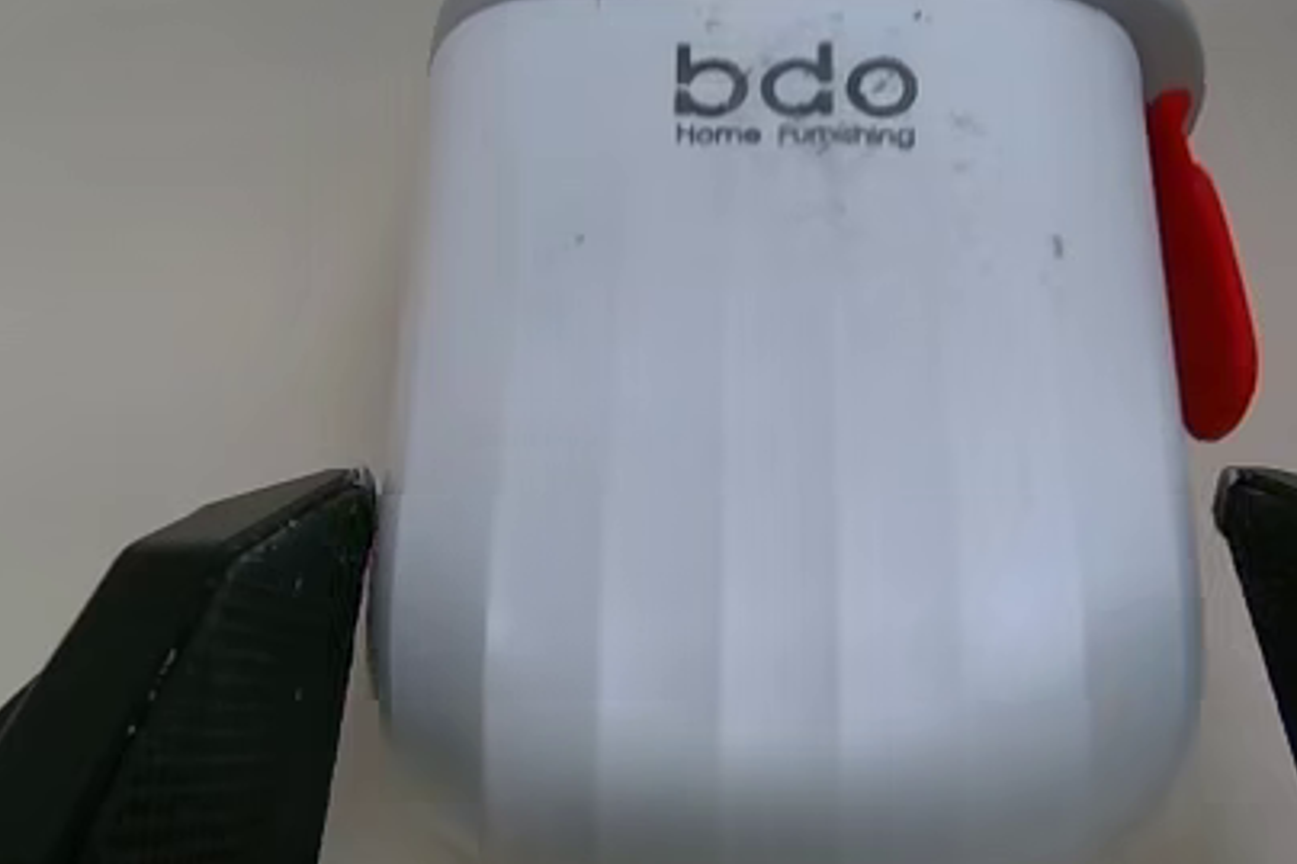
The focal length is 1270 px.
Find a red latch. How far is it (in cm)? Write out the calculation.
Pixel: (1199, 264)
Opposite edges: (1185, 95), (1226, 433)
Span in pixels = sqrt((1226 - 1185)^2 + (433 - 95)^2) = 340 px
Actual span: about 3.2 cm
Depth = focal length * actual span / span in pixels = 1270 * 3.2 / 340 = 12.0 cm
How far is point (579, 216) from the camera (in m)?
0.097
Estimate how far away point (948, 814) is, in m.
0.078
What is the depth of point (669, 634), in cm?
8.1
